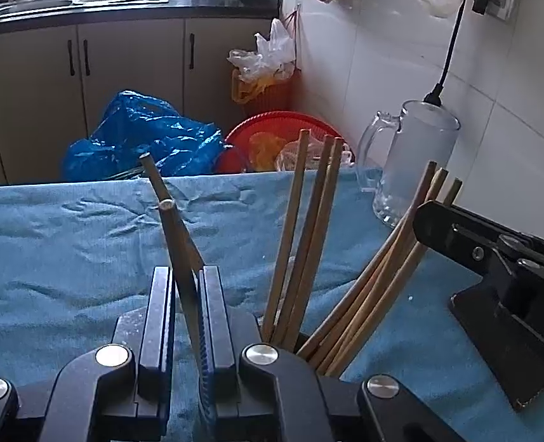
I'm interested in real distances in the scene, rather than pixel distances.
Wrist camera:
So how far is pixel <466, 119> from pixel <368, 247>? No need to be exact.
They're about 339 millimetres apart.
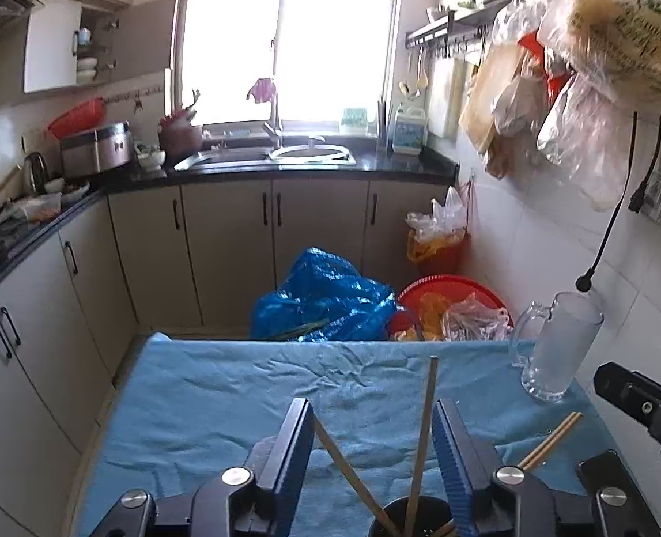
So how far is pixel <423, 33> from pixel <427, 484>? No need to be exact.
They're about 1588 millimetres apart.
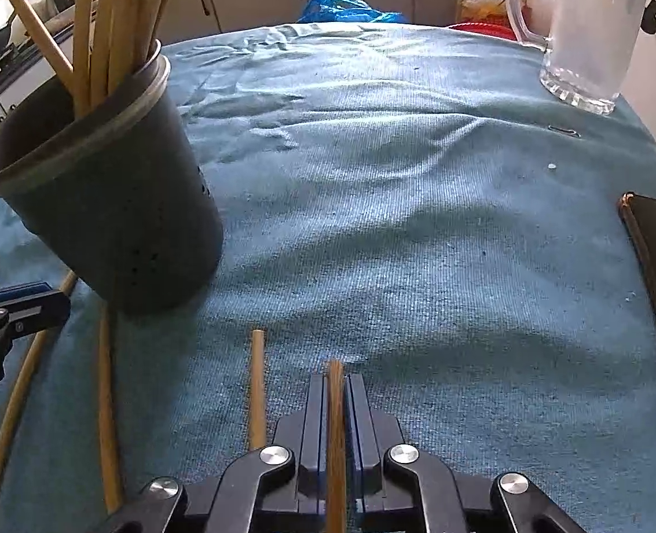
So how far is pixel <528, 376> from pixel <378, 311>? No need to be exact.
They're about 68 millimetres apart.
